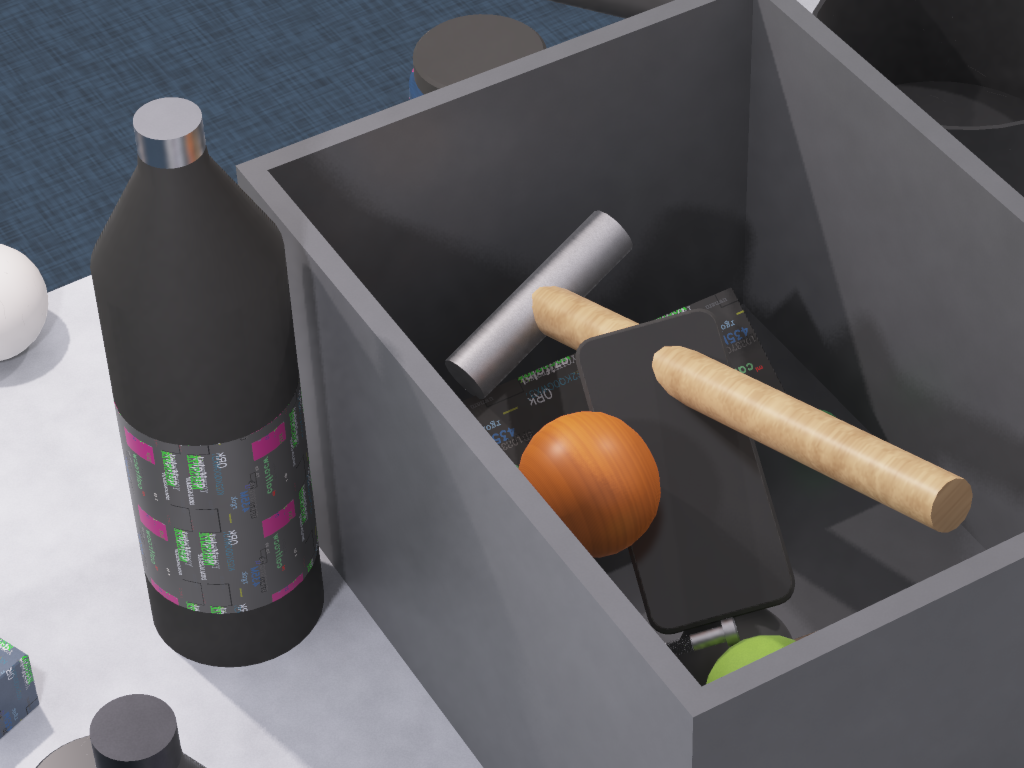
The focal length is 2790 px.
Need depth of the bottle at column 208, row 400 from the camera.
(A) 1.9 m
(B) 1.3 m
B
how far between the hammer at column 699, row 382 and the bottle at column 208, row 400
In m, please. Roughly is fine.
0.2 m
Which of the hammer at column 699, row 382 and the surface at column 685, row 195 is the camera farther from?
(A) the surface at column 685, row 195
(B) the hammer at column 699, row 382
A
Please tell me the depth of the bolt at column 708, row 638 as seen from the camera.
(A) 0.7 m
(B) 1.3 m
B
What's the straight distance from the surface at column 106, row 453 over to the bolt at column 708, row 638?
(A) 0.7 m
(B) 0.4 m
B
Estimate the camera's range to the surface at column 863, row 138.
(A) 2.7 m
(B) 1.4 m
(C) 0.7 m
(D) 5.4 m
B
